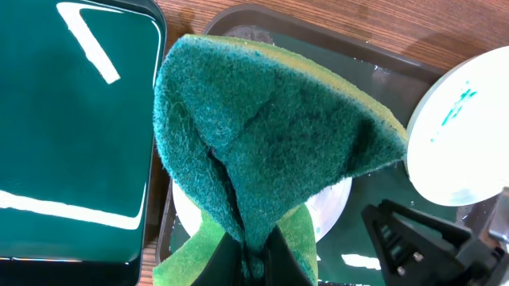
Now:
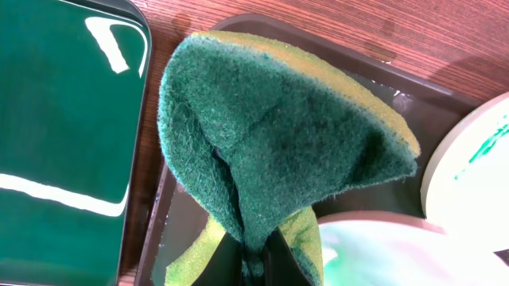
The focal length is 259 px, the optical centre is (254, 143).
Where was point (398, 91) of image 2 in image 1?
[376, 66]
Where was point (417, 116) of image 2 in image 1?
[395, 87]
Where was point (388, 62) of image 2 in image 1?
[366, 41]
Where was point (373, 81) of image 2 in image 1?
[354, 58]
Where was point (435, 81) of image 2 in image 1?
[406, 56]
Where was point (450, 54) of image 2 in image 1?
[417, 32]
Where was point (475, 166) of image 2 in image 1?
[447, 129]
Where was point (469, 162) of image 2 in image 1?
[442, 125]
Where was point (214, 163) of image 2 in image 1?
moved
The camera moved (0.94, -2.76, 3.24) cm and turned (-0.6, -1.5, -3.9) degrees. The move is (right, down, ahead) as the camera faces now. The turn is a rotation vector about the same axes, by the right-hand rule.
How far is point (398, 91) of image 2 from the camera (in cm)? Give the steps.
Same point in image 1: (376, 66)
Lens distortion: small
With the camera's turn undone = (376, 66) rotated by (0.6, 1.5, 3.9) degrees = (390, 71)
Parallax in y = 71 - 91 = -20 px
Pixels from centre = 71 - 143 = -72 px
Depth = (focal length * move down - pixels from centre * move ahead) / parallax = (259 * (-2.76) - (-72) * 3.24) / (-20) = (-714.84 - (-233.28)) / (-20) = -481.56 / (-20) = 24.1 cm
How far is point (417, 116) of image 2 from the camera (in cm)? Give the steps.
Same point in image 1: (395, 87)
Lens distortion: small
With the camera's turn undone = (395, 87) rotated by (0.6, 1.5, 3.9) degrees = (408, 93)
Parallax in y = 93 - 116 = -23 px
Pixels from centre = 93 - 143 = -50 px
Depth = (focal length * move down - pixels from centre * move ahead) / parallax = (259 * (-2.76) - (-50) * 3.24) / (-23) = (-714.84 - (-162)) / (-23) = -552.84 / (-23) = 24.0 cm
